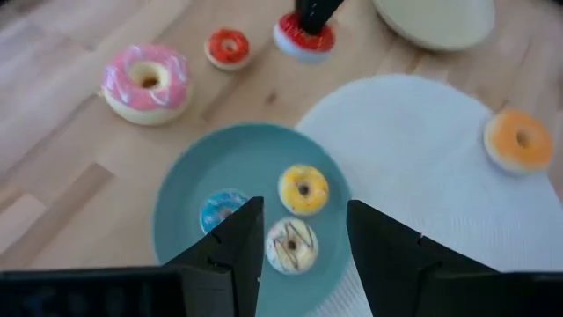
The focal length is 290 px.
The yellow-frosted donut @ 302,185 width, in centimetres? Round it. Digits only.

5

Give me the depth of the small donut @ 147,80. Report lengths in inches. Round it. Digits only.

11

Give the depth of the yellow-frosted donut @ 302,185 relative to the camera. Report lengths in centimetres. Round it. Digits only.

28

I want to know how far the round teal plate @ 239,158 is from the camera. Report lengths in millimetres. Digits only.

300

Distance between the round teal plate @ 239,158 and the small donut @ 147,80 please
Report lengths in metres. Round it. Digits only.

0.12

